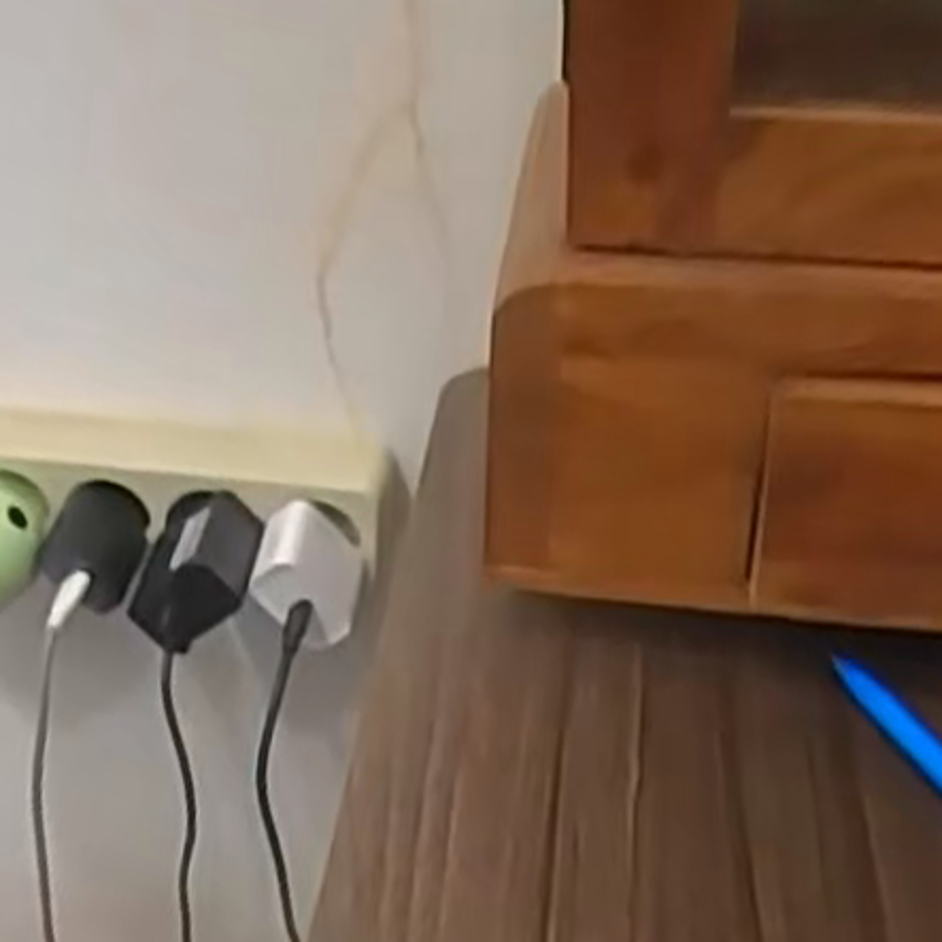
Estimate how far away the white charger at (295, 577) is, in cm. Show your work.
Edge pixels: (263, 533), (354, 614)
Real size ≈ 5.0 cm
Apparent size = √((354 − 263)² + (614 − 533)²) = 122 px
Focal length ≈ 1550 px
Depth = focal length × real size ÷ apparent size = 1550 × 5.0 ÷ 122 = 63.5 cm
